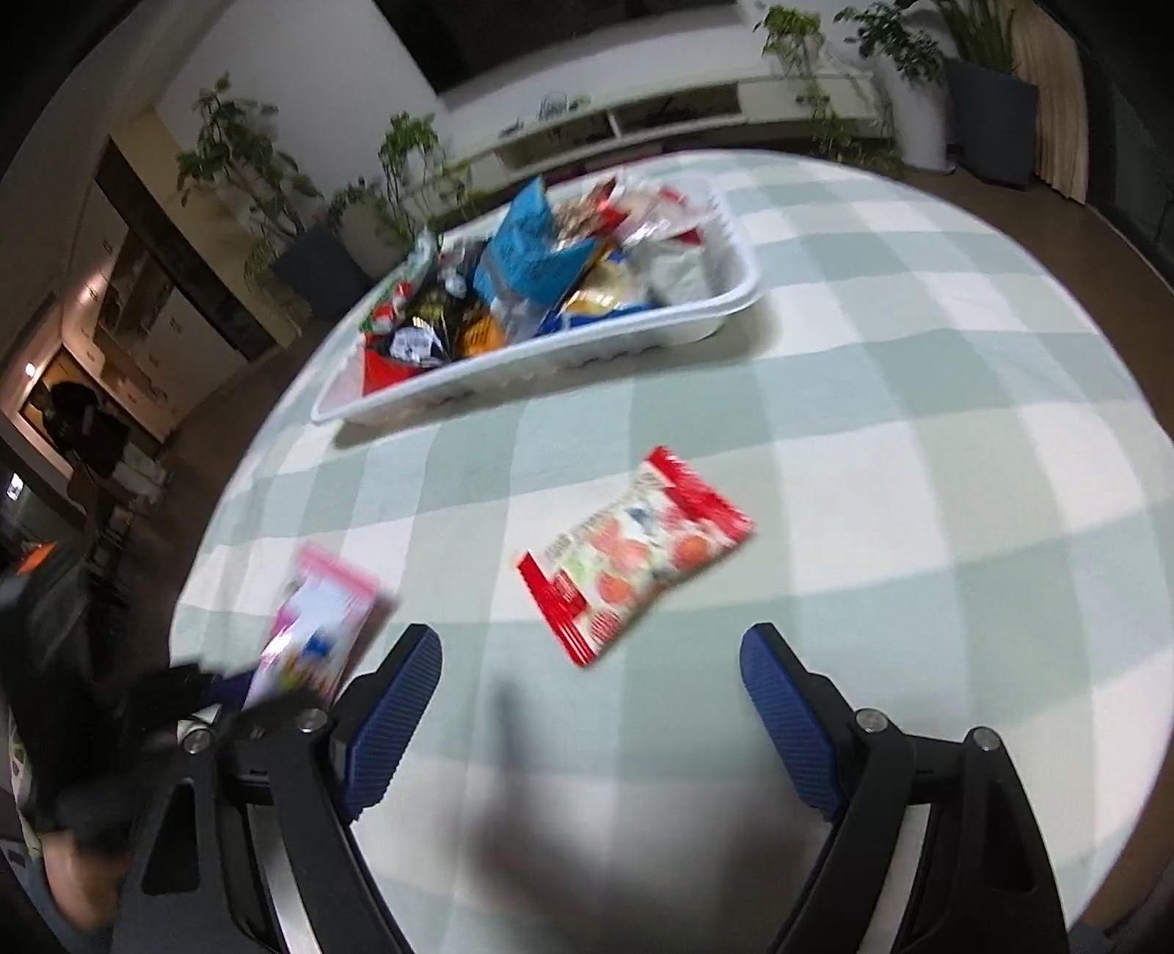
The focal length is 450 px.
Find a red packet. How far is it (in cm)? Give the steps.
Position in the image: (634, 550)
Edge pixels: (544, 619), (711, 486)
Size in pixels = sqrt((711 - 544)^2 + (619 - 486)^2) = 213 px
Real size ≈ 6.9 cm
Depth = focal length * real size / size in pixels = 450 * 6.9 / 213 = 14.6 cm
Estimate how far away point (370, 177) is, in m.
1.54
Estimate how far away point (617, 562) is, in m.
0.14
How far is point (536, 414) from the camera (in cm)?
20.2
